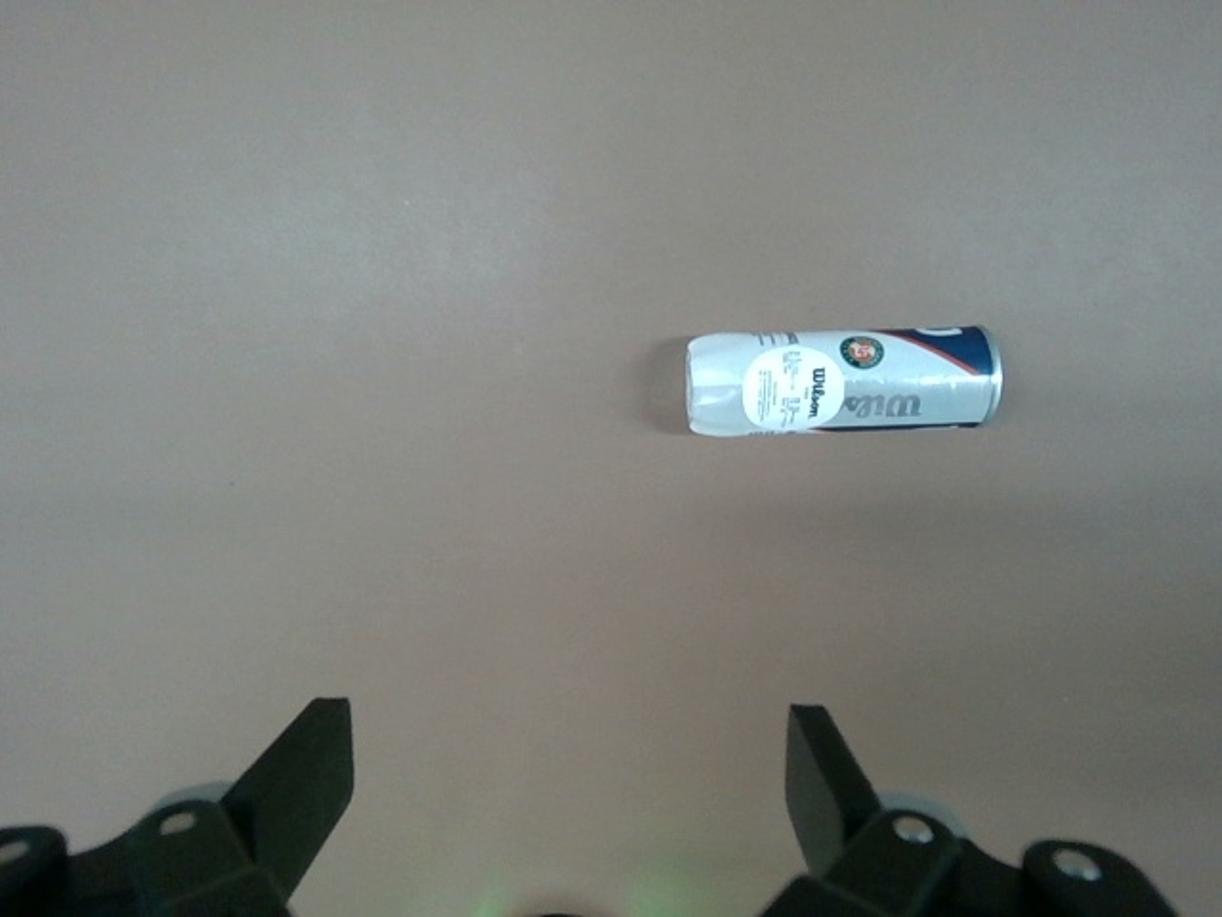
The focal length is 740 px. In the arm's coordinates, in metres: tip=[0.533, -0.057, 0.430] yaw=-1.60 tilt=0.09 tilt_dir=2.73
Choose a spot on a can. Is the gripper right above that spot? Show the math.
Can: at (760, 383)
Going straight down, the gripper lands at: (622, 451)
Gap right in the image: about 0.097 m
Gap up in the image: about 0.058 m
Image right, in the arm's axes = (cos(yaw), sin(yaw)) = (cos(-1.60), sin(-1.60)) = (-0.029, -1.000)
Image up, in the arm's axes = (-sin(yaw), cos(yaw)) = (1.000, -0.029)
Move = gap right * image right + gap up * image up = 0.097 * (-0.029, -1.000) + 0.058 * (1.000, -0.029) = (0.055, -0.099) m
Goal = tip + move = (0.533, -0.057) + (0.055, -0.099) = (0.588, -0.156) m
Distance to move = sqrt(0.055^2 + (-0.099)^2) = 0.113 m
Lined up (within 0.02 m)? 0.113 >= 0.02, so no
